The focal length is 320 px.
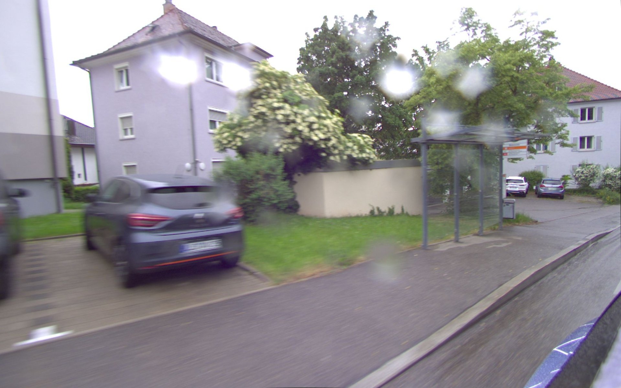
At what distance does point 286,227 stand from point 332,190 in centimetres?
342

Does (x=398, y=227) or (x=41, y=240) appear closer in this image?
(x=41, y=240)

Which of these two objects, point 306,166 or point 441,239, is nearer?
point 441,239

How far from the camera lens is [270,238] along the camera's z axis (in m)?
6.52

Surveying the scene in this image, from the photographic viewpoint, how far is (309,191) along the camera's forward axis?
11.0m

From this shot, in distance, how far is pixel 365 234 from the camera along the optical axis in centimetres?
742

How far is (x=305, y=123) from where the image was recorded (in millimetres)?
9153

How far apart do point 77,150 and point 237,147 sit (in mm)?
32450

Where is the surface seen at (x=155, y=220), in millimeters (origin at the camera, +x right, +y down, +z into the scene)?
(-1892, 364, 4025)

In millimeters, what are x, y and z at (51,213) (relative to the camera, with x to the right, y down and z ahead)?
(-7340, 657, 9262)

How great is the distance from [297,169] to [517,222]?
25.9ft

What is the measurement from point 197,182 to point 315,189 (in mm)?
6467

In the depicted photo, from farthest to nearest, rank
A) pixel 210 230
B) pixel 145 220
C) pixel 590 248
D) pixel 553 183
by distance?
pixel 553 183
pixel 590 248
pixel 210 230
pixel 145 220

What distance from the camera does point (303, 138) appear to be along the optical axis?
9383mm

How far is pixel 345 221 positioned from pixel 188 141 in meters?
11.6

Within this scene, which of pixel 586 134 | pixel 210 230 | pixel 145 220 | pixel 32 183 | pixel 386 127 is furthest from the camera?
pixel 586 134

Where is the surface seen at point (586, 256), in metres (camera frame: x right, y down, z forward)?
(6.27, 1.42, 7.17)

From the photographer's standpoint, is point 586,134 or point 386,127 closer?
point 386,127

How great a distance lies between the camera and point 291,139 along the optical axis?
9.24 metres

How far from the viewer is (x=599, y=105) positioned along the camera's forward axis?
31.5 metres

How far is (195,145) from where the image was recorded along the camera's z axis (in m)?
16.8

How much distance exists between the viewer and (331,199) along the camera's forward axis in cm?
1046

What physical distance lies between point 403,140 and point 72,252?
3114 centimetres
